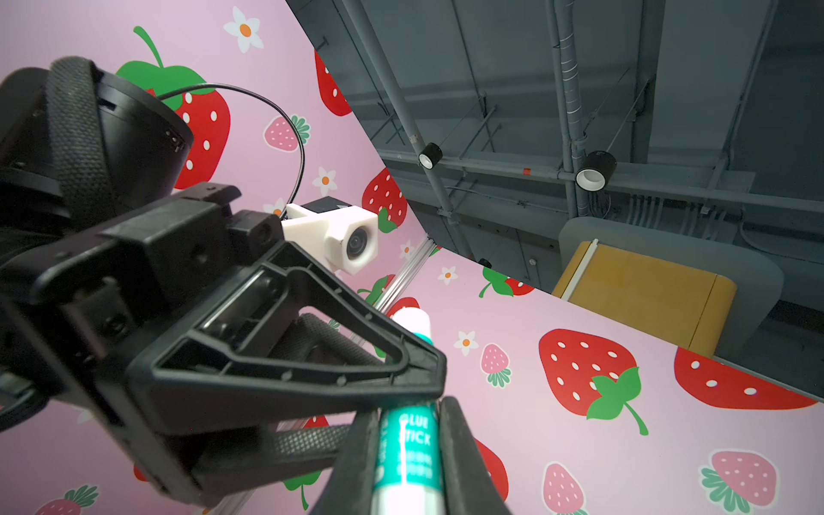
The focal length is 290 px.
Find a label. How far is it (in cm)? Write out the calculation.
Position in the image: (407, 446)
Edge pixels: (379, 445), (439, 447)
Apparent size = sqrt((439 - 379)^2 + (447 - 445)^2) = 60 px
Actual size ≈ 1.6 cm
Distance = focal length * actual size / apparent size = 290 * 1.6 / 60 = 7.7 cm
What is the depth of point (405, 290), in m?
0.898
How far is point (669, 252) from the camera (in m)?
1.695
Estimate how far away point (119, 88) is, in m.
0.127
